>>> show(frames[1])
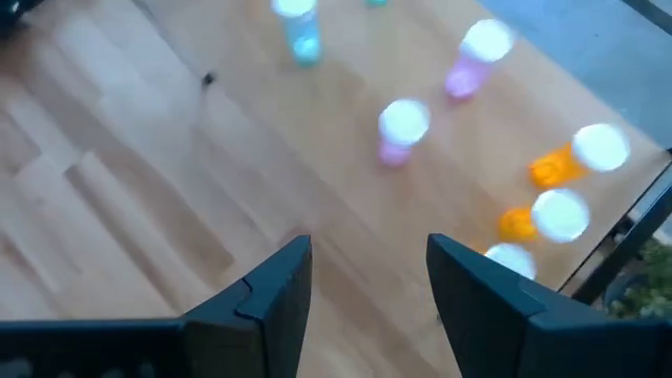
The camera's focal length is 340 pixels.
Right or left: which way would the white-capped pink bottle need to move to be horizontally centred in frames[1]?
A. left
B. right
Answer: A
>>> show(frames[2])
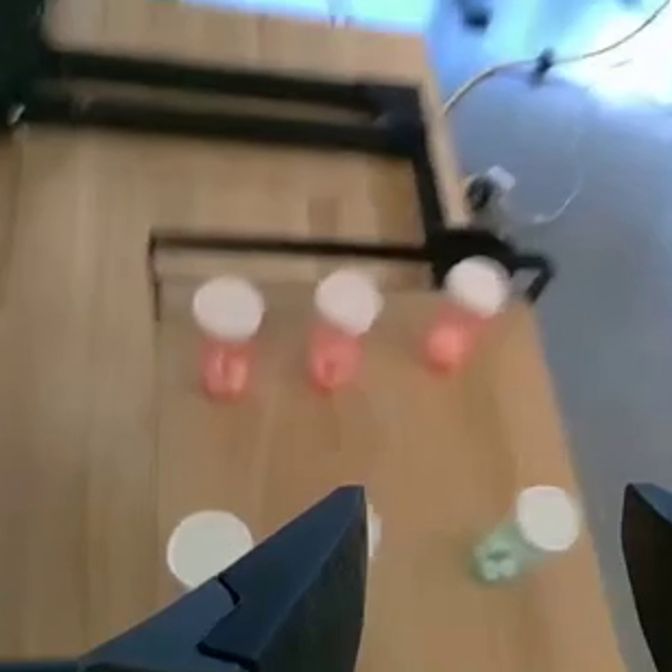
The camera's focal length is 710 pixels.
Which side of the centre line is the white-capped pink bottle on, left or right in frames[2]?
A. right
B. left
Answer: A
